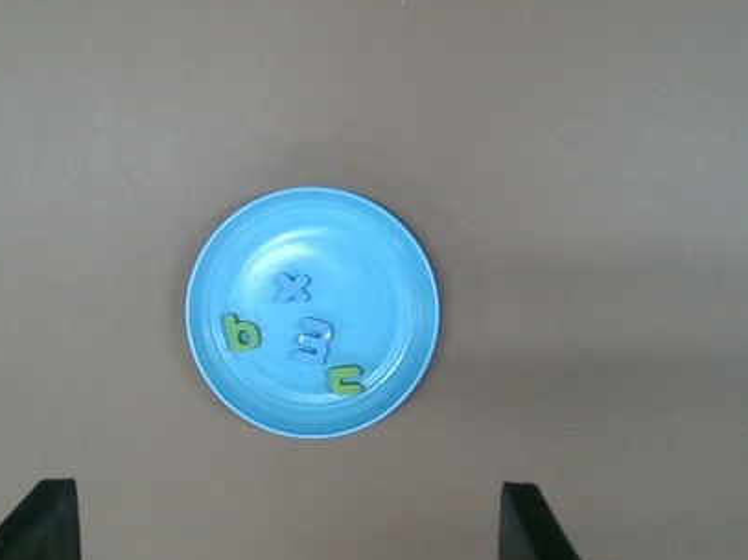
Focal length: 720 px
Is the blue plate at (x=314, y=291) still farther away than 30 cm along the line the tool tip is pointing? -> yes
